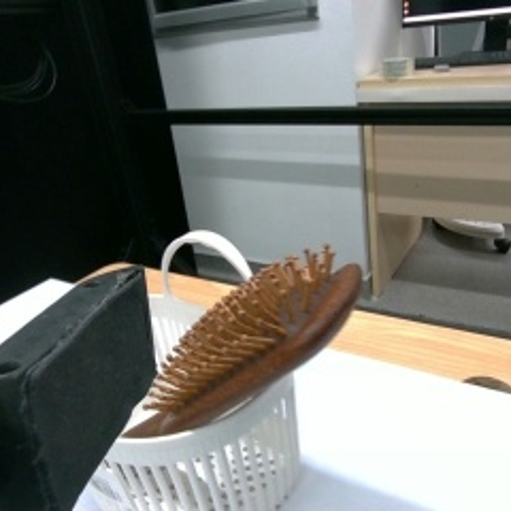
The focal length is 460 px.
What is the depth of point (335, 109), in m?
1.080
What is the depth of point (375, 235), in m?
1.551
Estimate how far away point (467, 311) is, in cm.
150.5
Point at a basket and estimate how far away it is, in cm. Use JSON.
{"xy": [224, 465], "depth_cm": 23.7}
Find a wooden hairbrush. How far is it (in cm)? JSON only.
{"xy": [271, 324], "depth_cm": 19.4}
